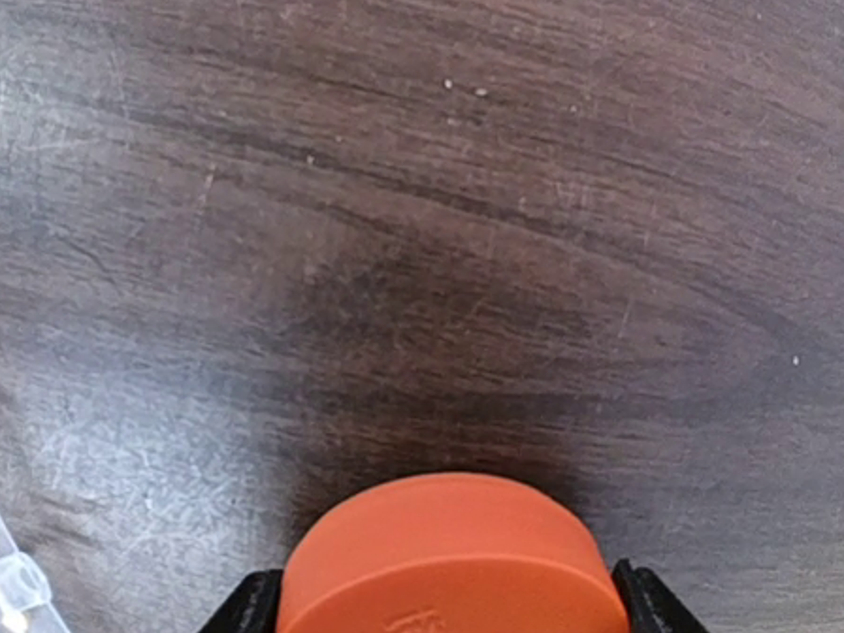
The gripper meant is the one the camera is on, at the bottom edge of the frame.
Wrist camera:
The gripper should point straight at the orange cap. How far must it move in each in-plane direction in centimetres? Number only. Positive means right and down.
Answer: [-0.1, -2.1]
